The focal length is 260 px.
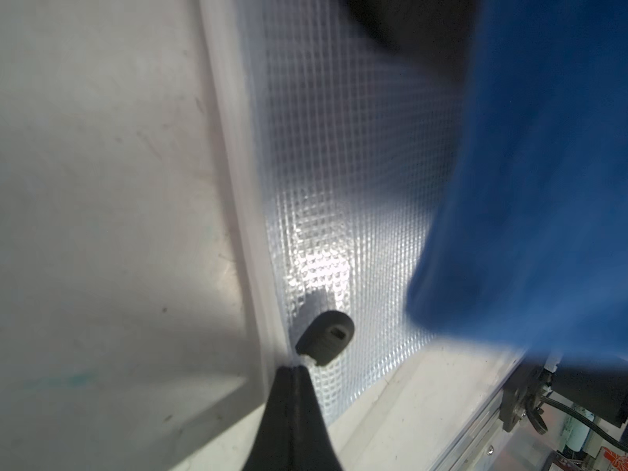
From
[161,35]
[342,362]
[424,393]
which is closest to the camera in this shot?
[161,35]

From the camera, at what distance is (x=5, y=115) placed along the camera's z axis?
0.038m

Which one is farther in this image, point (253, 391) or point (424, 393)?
point (424, 393)

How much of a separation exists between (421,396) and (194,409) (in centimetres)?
15.7

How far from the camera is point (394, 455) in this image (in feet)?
0.585

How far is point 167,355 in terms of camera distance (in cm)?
6.2

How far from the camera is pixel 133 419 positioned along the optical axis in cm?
6.2

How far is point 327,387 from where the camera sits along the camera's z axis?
0.348 ft

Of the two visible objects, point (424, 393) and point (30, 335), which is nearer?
point (30, 335)

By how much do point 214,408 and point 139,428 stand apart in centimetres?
1.8

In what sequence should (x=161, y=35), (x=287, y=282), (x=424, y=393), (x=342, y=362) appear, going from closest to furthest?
(x=161, y=35)
(x=287, y=282)
(x=342, y=362)
(x=424, y=393)

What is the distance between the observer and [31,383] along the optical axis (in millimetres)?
50

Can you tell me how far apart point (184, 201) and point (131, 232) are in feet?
0.040

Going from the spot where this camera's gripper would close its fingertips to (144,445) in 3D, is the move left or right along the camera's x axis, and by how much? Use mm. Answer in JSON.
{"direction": "left", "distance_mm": 37}

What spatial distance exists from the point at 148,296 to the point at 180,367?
0.020m

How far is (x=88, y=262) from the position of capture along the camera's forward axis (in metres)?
0.050

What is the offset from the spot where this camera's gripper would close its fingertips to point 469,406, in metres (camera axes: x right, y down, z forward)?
(0.142, 0.091, 0.147)

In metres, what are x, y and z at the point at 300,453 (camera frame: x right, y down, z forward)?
(-0.003, 0.047, 0.061)

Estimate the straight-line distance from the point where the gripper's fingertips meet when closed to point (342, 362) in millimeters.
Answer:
21

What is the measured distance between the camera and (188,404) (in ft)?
0.226

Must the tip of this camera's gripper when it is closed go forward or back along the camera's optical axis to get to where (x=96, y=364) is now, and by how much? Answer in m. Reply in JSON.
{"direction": "back", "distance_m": 0.041}

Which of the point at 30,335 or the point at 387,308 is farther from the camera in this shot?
the point at 387,308

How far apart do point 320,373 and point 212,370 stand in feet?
0.151

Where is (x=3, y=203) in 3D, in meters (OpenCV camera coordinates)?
(-0.052, -0.005, 0.040)

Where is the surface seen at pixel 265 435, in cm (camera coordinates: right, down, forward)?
(-1.2, 4.6, 6.5)

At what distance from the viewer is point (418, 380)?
16.8 cm
